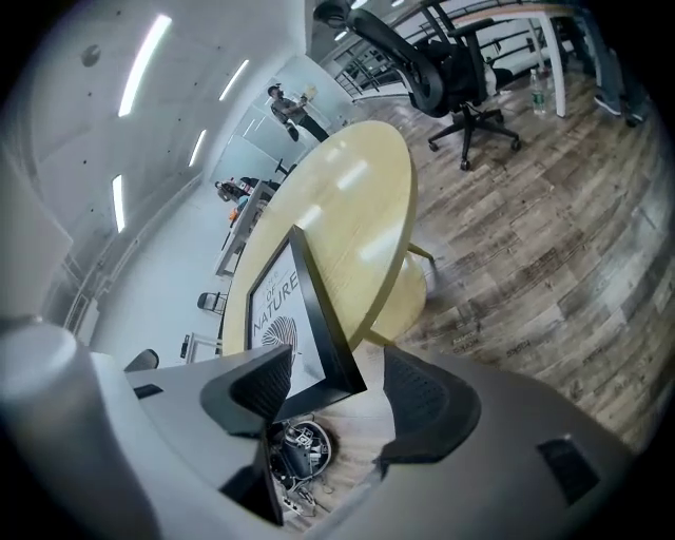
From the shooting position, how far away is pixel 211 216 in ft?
14.304

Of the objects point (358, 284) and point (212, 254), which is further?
point (212, 254)

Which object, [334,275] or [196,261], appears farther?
[196,261]

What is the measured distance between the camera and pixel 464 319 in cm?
54.3

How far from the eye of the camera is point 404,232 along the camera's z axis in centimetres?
9.9

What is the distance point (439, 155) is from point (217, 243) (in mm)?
5478

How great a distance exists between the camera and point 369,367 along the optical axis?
75.7 cm

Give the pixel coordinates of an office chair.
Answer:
(443, 52)

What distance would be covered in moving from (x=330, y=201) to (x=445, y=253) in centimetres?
76.1

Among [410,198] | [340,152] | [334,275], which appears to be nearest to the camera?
[410,198]

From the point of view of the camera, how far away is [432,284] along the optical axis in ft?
2.307

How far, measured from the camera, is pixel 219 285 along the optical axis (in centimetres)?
378.7

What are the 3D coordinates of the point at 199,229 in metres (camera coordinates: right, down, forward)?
(-4.074, -1.155, 3.896)

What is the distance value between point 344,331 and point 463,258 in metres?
0.796

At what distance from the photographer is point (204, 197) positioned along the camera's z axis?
4359mm

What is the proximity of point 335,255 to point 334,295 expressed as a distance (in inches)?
1.40

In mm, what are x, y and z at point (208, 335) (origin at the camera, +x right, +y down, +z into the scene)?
(-2965, 1598, 2986)

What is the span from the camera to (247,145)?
3971 mm
